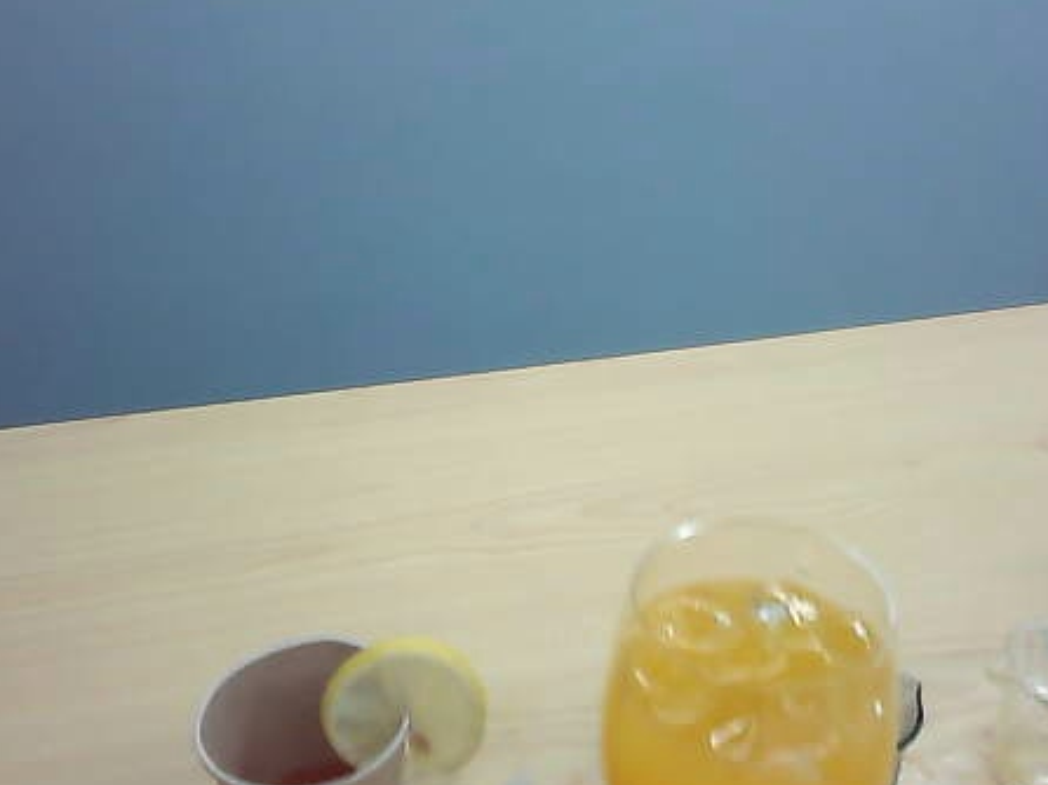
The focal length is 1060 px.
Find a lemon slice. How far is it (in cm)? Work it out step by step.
Position in the image: (405, 703)
Endpoints: (324, 694), (488, 711)
Apparent span = sqrt((488 - 324)**2 + (711 - 694)**2) = 165 px
Real span ~ 5.8 cm
Distance = focal length * real span / apparent span = 1060 * 5.8 / 165 = 37.3 cm
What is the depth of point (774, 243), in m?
2.036
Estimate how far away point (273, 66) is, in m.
1.655
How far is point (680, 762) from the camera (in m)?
0.266
